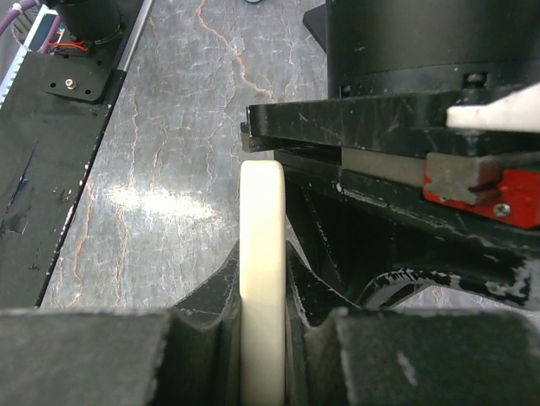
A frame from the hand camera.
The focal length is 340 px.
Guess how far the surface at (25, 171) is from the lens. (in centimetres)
35.5 centimetres.

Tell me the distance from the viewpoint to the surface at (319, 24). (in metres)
0.426 metres.

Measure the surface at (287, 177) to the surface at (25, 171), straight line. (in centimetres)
35.4 centimetres.

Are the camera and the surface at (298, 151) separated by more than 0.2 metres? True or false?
False.

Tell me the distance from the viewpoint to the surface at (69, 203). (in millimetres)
350 millimetres.

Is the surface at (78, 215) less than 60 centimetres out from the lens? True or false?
True.

